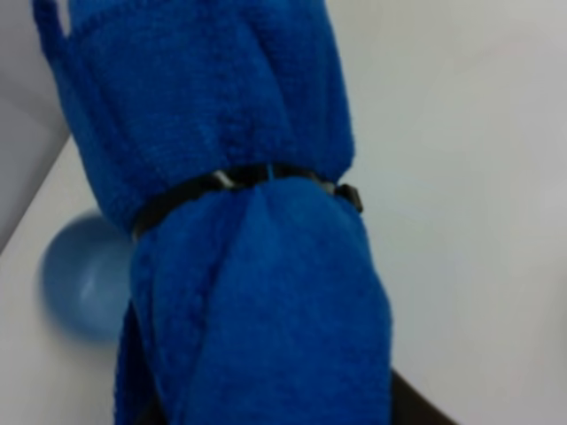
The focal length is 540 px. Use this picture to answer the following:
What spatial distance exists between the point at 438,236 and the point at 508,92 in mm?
143

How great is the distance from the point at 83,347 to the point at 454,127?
36.7 centimetres

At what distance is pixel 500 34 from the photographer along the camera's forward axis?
0.486 m

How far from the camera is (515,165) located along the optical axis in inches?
17.22

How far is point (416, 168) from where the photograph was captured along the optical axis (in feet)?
1.494

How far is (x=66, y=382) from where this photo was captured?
453mm

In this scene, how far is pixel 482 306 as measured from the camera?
40.1cm

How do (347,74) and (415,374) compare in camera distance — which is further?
(347,74)

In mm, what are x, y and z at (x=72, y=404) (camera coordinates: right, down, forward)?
(-172, 160, 444)

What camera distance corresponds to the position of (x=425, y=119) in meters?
0.471

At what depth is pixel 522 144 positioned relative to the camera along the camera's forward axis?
0.442m

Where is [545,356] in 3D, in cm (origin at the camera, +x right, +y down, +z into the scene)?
(18.3, 10.3, 37.9)

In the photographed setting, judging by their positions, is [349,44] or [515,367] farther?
[349,44]

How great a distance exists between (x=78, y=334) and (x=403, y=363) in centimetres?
27.4

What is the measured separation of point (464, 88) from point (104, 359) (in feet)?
1.266

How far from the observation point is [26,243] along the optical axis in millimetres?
519

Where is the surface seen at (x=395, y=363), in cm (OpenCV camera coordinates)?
(8.4, 11.5, 40.2)

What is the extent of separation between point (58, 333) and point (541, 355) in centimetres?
38.8

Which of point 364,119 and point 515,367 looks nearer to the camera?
point 515,367

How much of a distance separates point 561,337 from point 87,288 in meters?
0.383

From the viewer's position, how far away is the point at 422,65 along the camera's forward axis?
49.4cm
